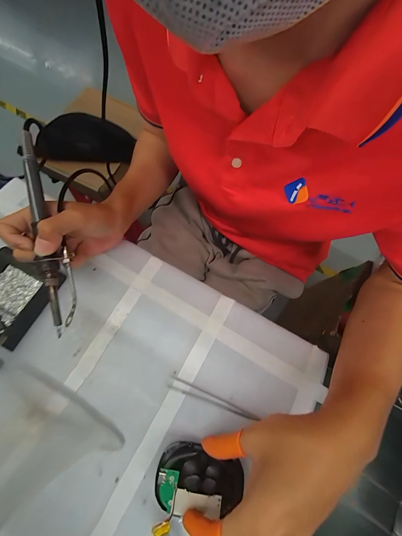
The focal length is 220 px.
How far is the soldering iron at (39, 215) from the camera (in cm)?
22.6
